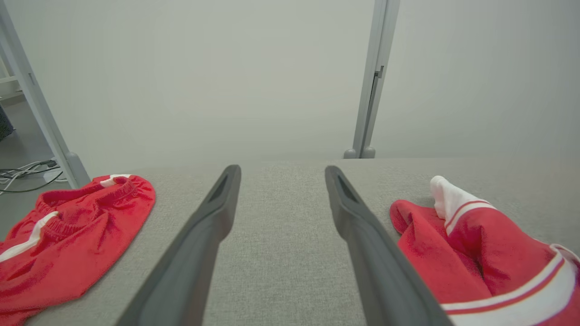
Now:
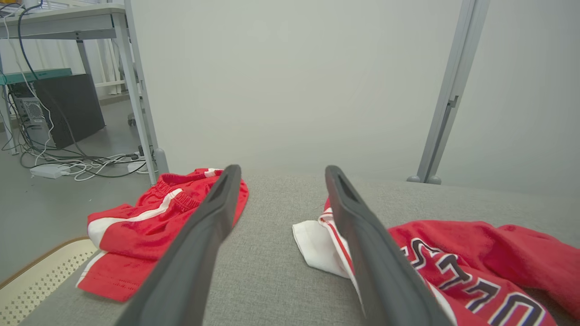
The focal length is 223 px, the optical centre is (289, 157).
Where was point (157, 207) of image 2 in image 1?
[26, 239]
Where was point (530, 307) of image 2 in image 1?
hidden
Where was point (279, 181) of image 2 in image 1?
[195, 179]
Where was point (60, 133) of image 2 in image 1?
out of view
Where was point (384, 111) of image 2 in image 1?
[314, 87]
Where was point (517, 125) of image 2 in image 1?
[438, 90]
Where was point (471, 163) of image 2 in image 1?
[401, 131]
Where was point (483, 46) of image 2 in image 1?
[403, 13]
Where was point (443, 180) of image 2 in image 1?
[377, 150]
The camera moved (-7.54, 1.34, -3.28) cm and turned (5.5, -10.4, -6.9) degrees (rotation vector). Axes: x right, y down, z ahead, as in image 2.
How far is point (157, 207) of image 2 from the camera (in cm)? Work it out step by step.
Same point in image 1: (26, 239)
Lens distortion: too large to triangulate
Depth by eye ≈ 31.2 cm
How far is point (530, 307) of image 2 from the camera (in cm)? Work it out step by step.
Same point in image 1: hidden, so can't triangulate
Depth by eye ≈ 15.3 cm
